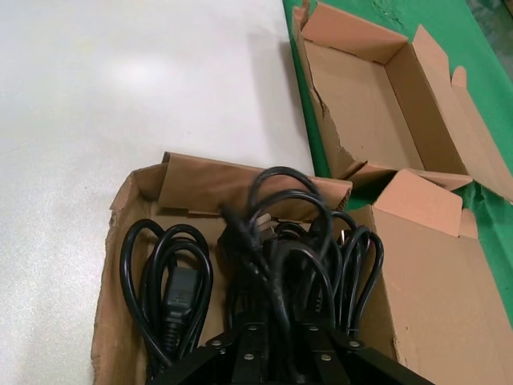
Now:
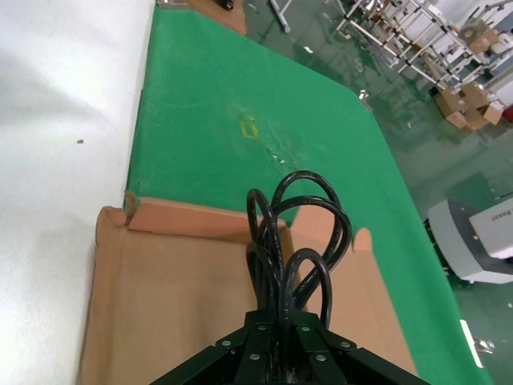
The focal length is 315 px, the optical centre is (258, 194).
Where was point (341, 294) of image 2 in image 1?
[447, 107]
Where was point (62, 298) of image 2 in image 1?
[272, 71]
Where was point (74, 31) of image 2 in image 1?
out of view
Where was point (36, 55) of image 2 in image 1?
out of view
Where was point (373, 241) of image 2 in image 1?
[466, 82]
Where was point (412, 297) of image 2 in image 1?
[502, 125]
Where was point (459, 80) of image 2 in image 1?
out of view
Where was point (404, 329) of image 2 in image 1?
[497, 144]
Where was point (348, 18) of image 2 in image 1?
out of view
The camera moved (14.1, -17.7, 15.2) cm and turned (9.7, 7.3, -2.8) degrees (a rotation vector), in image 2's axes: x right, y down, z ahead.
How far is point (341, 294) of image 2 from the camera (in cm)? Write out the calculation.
In image 1: (447, 107)
Lens distortion: small
Corrected for the turn = (447, 107) rotated by (-9.7, -7.3, 2.8) degrees = (394, 173)
Disparity in y = 173 - 294 = -121 px
Pixels from centre = 173 - 194 = -21 px
Depth = (focal length * move down - pixels from centre * move ahead) / disparity = (315 * (-17.7) - (-21) * 15.2) / (-121) = (-5575.5 - (-319.2)) / (-121) = -5256.3 / (-121) = 43.4 cm
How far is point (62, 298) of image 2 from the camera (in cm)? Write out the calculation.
In image 1: (272, 71)
Lens distortion: small
Corrected for the turn = (272, 71) rotated by (-9.7, -7.3, 2.8) degrees = (236, 129)
Disparity in x = 236 - 62 = 174 px
Pixels from centre = 236 - 258 = -22 px
Depth = (focal length * move right - pixels from centre * move ahead) / disparity = (315 * 14.1 - (-22) * 15.2) / 174 = (4441.5 - (-334.4)) / 174 = 4775.9 / 174 = 27.4 cm
